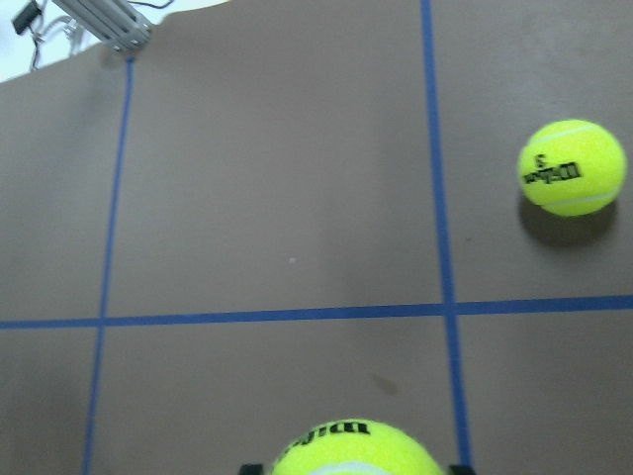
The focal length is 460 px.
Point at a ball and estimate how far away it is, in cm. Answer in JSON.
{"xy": [572, 162], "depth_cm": 32.7}
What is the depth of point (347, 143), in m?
0.483
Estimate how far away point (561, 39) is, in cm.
40.9
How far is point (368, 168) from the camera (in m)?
0.464
